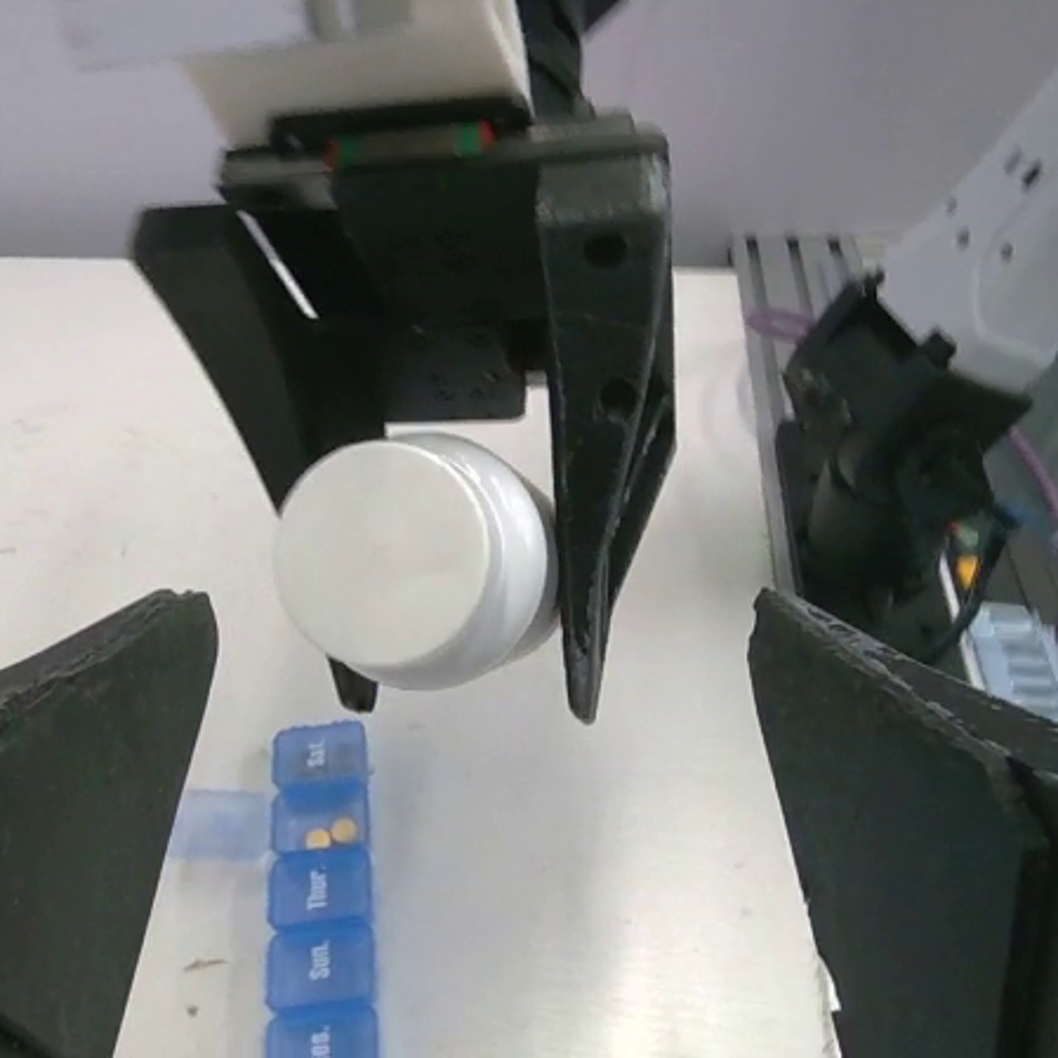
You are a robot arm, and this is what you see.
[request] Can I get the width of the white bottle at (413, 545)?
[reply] 0.055 meters.
